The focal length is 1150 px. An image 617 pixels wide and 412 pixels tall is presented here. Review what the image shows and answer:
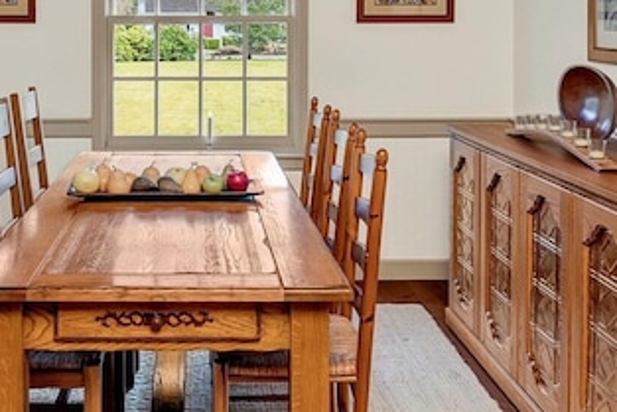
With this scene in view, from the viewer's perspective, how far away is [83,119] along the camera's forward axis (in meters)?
5.96

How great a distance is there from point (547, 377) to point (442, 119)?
2.61m

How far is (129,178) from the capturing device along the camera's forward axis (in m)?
3.72

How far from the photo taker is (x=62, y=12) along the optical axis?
589 cm

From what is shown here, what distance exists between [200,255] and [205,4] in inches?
138

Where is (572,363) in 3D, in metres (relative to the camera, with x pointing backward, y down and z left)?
(-3.52, 0.47, -0.78)

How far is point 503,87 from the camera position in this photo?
621cm

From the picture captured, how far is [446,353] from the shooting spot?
4.79 m

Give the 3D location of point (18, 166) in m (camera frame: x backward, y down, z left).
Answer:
(-4.36, -0.15, 1.11)

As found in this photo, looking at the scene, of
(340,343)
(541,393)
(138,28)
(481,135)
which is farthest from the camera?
(138,28)

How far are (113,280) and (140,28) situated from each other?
12.1 ft

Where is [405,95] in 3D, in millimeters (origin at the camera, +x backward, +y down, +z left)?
(-6185, -586, -508)

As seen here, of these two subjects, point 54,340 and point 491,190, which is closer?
point 54,340

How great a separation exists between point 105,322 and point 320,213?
5.17 feet

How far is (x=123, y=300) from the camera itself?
245 cm

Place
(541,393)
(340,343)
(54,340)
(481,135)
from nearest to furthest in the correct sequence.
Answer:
(54,340) → (340,343) → (541,393) → (481,135)

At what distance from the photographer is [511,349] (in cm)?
420

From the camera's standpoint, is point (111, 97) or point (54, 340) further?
point (111, 97)

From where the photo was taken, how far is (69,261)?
8.92 ft

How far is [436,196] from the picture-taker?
6.27 meters

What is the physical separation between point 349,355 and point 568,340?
0.90 m

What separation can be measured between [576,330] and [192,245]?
123 centimetres

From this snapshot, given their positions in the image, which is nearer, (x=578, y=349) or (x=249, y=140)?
(x=578, y=349)
